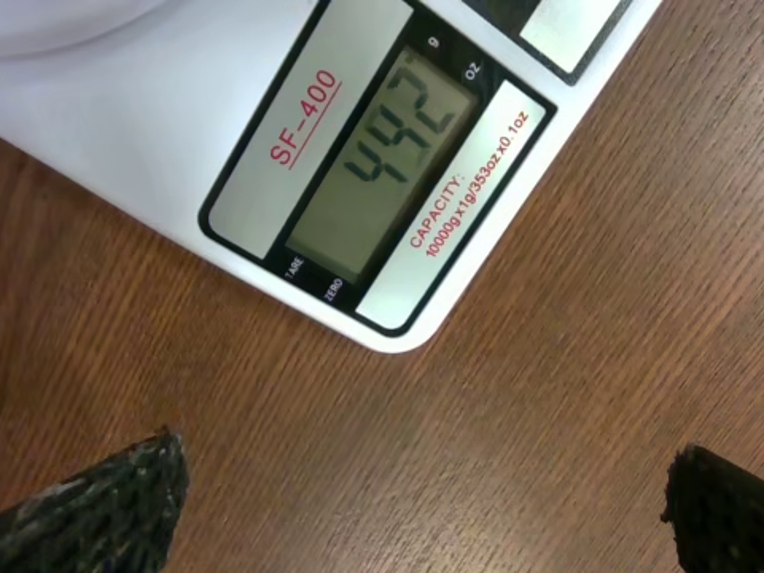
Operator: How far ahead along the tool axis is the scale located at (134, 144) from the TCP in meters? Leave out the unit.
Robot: 0.042
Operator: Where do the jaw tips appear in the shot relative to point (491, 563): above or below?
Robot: above
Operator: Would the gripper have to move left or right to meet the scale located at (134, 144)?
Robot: left
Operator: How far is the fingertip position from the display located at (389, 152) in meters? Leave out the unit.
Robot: 0.069
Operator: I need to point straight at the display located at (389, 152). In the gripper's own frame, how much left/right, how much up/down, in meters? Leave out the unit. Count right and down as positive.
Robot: [-0.010, -0.048]
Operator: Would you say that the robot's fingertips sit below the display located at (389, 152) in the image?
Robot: yes
